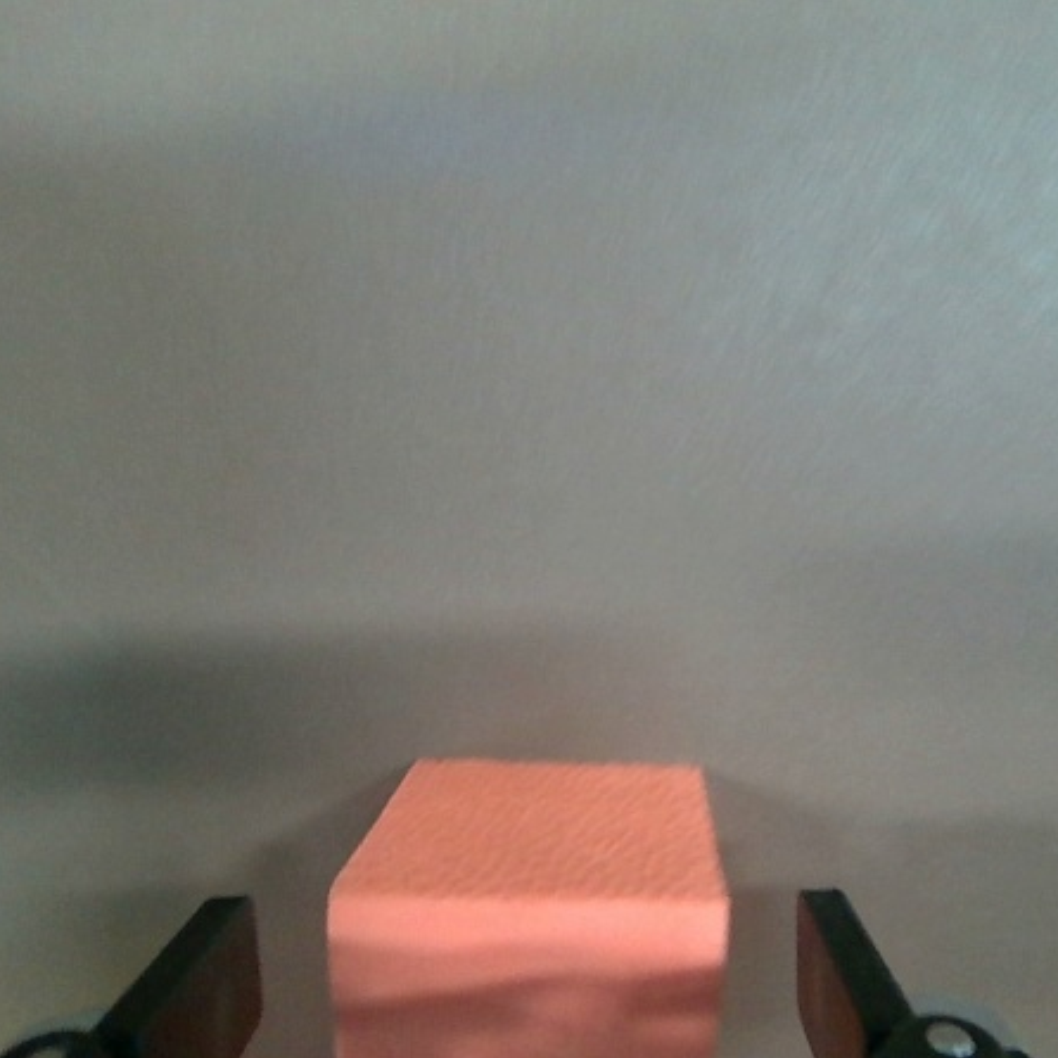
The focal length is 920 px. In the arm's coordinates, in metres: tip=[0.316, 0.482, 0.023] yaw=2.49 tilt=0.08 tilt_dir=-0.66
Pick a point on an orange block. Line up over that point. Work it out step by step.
Orange block: at (532, 959)
Spot straight below the gripper: (530, 904)
Gap right in the picture ≈ 0.004 m
Gap up in the picture ≈ 0.006 m (measured in the arm's xy plane; from this camera angle, the point appears below the landing spot)
Picture right, in the arm's axes = (cos(yaw), sin(yaw)) = (cos(2.49), sin(2.49)) = (-0.795, 0.606)
Picture up, in the arm's axes = (-sin(yaw), cos(yaw)) = (-0.606, -0.795)
Move = gap right · picture right + gap up · picture up = 0.004 · (-0.795, 0.606) + 0.006 · (-0.606, -0.795) = (-0.007, -0.002) m
New position = tip + move = (0.316, 0.482) + (-0.007, -0.002) = (0.309, 0.480) m
Distance to move = √((-0.007)² + (-0.002)²) = 0.007 m
Lined up before moving (within 0.02 m)? 0.007 < 0.02, so yes
